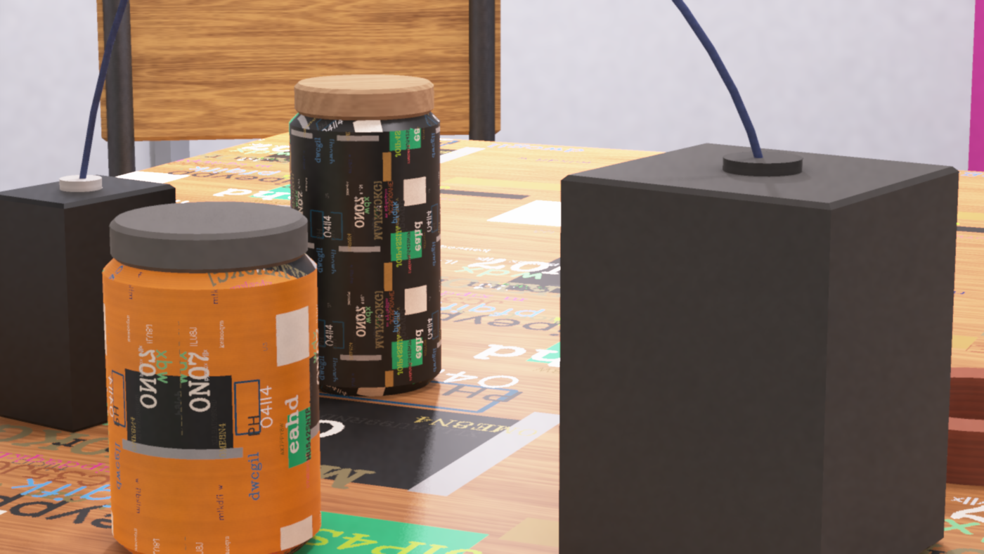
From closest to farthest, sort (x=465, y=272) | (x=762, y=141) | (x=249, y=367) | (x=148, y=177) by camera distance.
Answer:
(x=249, y=367) < (x=465, y=272) < (x=148, y=177) < (x=762, y=141)

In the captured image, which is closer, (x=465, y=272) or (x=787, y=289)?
(x=787, y=289)

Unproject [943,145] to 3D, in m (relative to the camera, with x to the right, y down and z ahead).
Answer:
(0.814, -0.236, 3.986)

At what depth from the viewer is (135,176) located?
1.78 metres

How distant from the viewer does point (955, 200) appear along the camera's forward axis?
84.6 cm

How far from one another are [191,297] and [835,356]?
0.774 ft

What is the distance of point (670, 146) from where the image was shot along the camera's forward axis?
3919 millimetres

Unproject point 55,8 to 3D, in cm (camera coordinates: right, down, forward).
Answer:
(-73.7, -45.3, 373.1)

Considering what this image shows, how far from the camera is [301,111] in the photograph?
1084 millimetres

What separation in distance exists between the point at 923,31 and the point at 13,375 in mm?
3094

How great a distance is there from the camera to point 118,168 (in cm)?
230.0

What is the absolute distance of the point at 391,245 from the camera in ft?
3.54

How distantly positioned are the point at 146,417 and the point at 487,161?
1.05 meters

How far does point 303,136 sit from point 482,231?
1.546 feet

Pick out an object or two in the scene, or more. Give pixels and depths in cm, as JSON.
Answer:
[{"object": "jar", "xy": [371, 228], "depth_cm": 107.6}]

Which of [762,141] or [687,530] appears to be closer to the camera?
[687,530]

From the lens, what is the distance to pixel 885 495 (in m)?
0.82

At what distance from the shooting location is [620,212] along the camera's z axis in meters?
0.81
